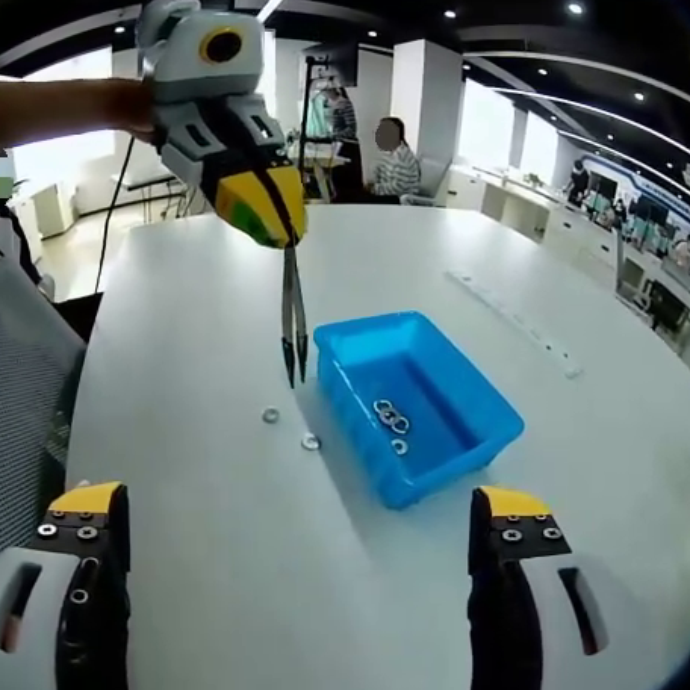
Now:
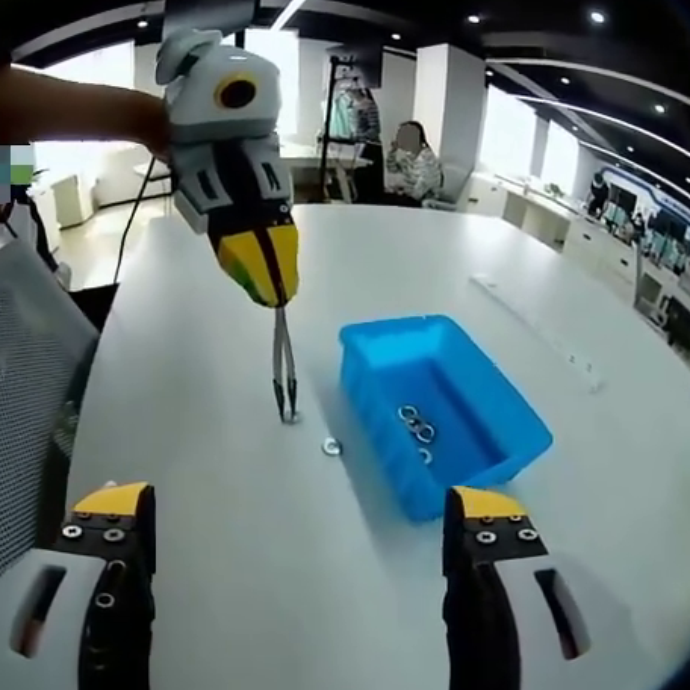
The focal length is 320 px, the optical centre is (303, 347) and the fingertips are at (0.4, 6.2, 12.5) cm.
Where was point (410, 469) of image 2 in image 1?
[386, 459]
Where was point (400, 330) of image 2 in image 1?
[373, 328]
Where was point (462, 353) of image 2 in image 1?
[435, 347]
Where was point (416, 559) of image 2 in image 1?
[395, 546]
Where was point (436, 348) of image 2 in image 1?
[409, 344]
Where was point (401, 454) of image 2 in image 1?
[377, 446]
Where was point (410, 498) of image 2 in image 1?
[386, 487]
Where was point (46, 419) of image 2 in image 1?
[38, 431]
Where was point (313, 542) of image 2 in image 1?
[295, 533]
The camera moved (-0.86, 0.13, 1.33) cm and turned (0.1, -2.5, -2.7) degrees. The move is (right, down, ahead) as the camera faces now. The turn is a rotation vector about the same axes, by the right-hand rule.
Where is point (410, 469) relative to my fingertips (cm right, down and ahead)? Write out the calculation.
Same point in image 1: (386, 459)
Lens distortion: too large to triangulate
Estimated depth ≈ 18.2 cm
Right of the camera ≈ 6.7 cm
Down from the camera ≈ 7.6 cm
From the fingertips = (right, down, depth) - fingertips = (6.7, 7.6, 18.2) - (0.4, 6.2, 12.5) = (6.3, 1.4, 5.7) cm
Between the fingers? no
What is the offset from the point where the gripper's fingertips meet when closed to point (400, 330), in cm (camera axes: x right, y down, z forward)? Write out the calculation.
Same point in image 1: (373, 328)
Lens distortion: too large to triangulate
Estimated depth ≈ 28.8 cm
Right of the camera ≈ 9.0 cm
Down from the camera ≈ -1.6 cm
From the fingertips = (right, down, depth) - fingertips = (9.0, -1.6, 28.8) - (0.4, 6.2, 12.5) = (8.6, -7.8, 16.3) cm
Between the fingers? no
